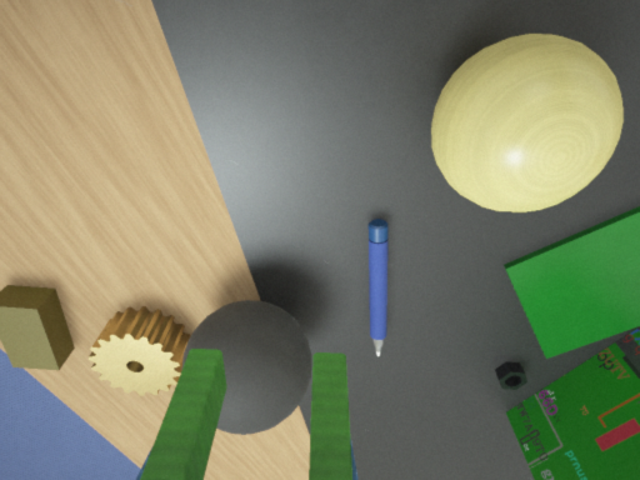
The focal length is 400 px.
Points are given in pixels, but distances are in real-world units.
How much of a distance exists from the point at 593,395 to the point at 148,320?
26.7 cm

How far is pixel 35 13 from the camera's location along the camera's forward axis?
0.16 metres

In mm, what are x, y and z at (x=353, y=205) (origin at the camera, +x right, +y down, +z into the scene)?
(16, -17, 201)

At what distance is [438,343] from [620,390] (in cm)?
10.3

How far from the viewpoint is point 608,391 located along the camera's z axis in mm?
237

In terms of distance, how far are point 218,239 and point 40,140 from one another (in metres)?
0.09

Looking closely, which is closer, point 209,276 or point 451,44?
point 451,44

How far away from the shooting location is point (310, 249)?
0.21 m

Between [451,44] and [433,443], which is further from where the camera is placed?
[433,443]

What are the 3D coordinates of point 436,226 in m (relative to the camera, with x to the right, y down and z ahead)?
(0.060, -0.007, 0.207)

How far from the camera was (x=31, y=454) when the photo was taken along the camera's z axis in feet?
6.05

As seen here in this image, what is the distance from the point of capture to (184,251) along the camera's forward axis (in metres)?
0.22

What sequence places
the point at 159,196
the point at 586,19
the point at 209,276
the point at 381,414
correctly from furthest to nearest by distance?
1. the point at 381,414
2. the point at 209,276
3. the point at 159,196
4. the point at 586,19

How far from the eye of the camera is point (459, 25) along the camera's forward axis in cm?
15.9

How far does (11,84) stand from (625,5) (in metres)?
0.25

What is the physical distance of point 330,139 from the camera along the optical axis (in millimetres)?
183

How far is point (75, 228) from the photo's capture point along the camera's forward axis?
0.687ft
